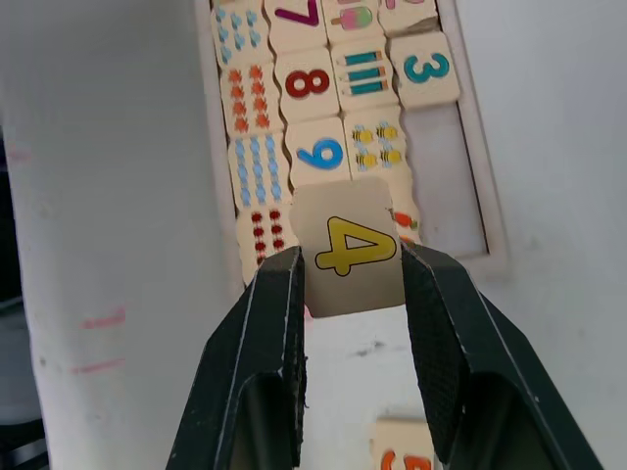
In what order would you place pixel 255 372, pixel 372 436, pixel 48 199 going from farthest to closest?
pixel 48 199 > pixel 372 436 > pixel 255 372

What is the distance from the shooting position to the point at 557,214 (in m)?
0.174

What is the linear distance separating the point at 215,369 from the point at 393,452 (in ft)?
0.458

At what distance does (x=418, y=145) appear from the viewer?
17.9 cm

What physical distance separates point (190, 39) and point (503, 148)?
0.536ft

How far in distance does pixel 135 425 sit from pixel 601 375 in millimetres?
211

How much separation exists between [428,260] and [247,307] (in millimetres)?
41

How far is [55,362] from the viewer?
0.603ft

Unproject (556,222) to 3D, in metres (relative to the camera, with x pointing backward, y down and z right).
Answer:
(-0.174, -0.004, 0.111)

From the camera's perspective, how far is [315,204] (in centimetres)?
10.2

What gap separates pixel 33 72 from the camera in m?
0.200

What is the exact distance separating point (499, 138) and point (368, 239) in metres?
0.118

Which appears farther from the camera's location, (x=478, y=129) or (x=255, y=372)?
(x=478, y=129)

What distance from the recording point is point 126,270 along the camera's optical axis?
0.186 m

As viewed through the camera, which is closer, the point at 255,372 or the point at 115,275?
the point at 255,372

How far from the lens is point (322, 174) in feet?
0.589

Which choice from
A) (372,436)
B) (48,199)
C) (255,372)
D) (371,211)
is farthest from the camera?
(48,199)

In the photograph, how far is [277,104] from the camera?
0.185 m

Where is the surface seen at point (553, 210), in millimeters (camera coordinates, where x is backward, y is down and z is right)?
(-174, -10, 109)

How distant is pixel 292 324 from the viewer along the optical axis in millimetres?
69

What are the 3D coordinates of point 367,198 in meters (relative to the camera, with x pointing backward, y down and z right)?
(-0.101, -0.009, 0.014)

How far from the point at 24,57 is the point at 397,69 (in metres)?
0.194
